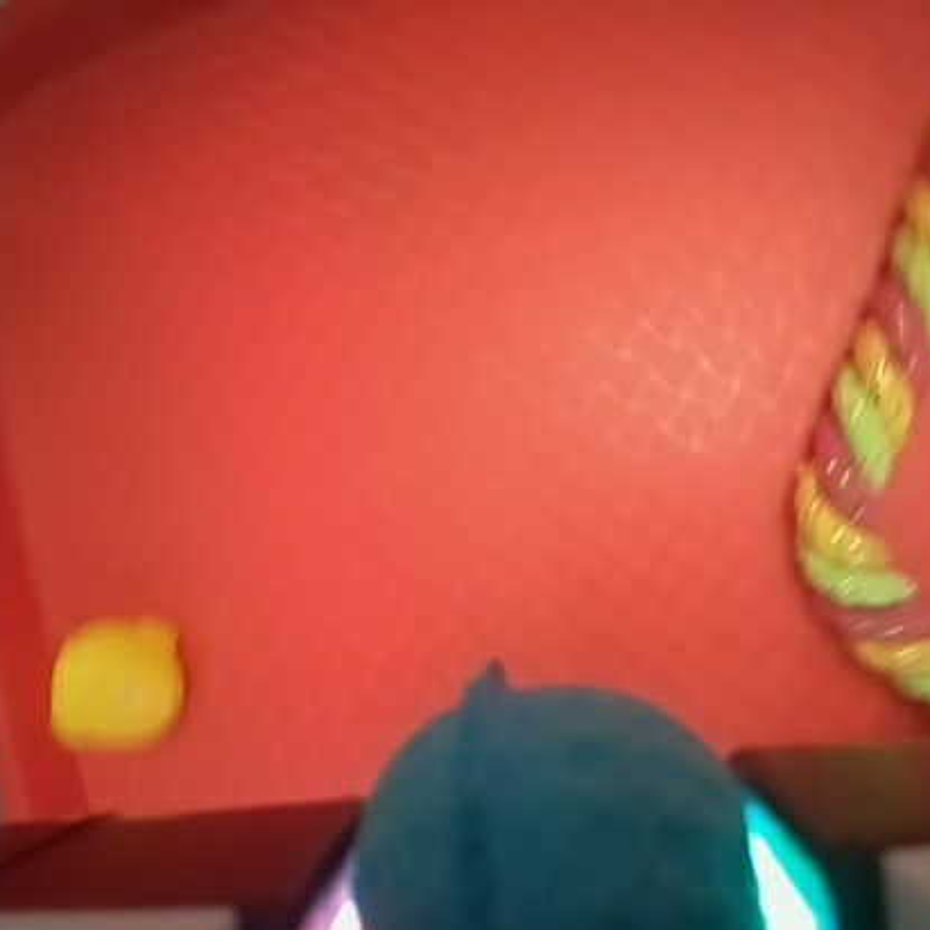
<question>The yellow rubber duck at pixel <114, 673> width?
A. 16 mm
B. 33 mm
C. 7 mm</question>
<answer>B. 33 mm</answer>
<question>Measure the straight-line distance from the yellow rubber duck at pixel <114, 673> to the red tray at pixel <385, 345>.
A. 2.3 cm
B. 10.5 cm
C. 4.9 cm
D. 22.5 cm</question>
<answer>B. 10.5 cm</answer>
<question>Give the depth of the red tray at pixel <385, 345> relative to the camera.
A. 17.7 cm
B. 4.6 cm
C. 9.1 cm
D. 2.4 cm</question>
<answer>A. 17.7 cm</answer>
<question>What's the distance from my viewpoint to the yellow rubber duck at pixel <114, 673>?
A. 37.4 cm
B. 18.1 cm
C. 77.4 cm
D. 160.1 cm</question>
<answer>B. 18.1 cm</answer>
